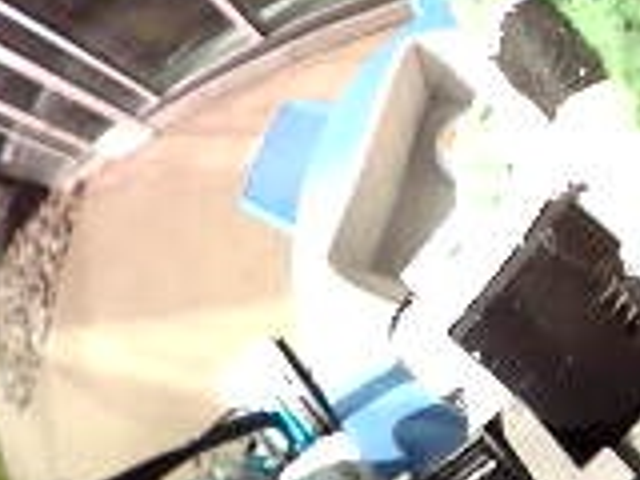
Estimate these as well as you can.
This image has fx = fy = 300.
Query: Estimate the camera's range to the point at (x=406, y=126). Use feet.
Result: 1.4
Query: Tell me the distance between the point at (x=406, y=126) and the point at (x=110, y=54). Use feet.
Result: 7.9
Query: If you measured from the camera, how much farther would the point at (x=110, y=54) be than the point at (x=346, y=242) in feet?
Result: 4.4
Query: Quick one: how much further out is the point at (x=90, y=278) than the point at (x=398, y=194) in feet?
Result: 7.0
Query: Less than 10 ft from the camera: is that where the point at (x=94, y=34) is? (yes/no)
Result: yes
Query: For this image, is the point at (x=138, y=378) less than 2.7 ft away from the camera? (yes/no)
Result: no
